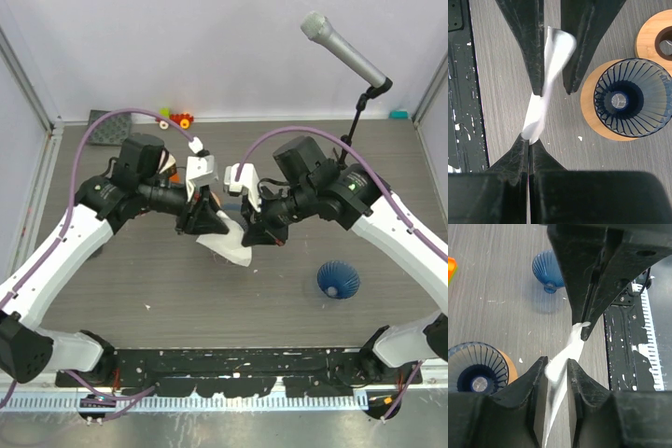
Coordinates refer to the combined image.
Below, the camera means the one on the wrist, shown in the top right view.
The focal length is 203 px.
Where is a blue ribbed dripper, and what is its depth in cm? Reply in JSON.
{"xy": [636, 98], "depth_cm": 29.2}
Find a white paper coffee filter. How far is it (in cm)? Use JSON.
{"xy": [535, 114], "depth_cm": 12.7}
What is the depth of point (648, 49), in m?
0.35
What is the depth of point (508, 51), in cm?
41.5
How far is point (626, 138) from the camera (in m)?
0.29
